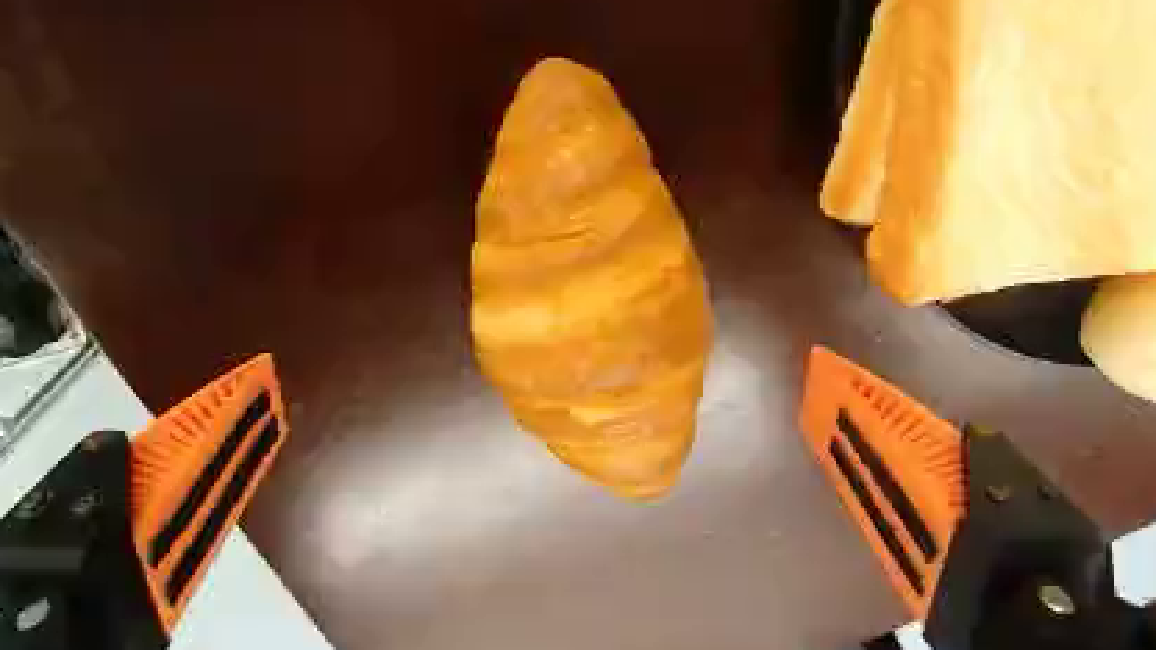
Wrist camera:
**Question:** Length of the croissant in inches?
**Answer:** 4.5

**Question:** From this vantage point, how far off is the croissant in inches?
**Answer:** 6.6

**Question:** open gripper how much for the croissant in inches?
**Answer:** 2.5

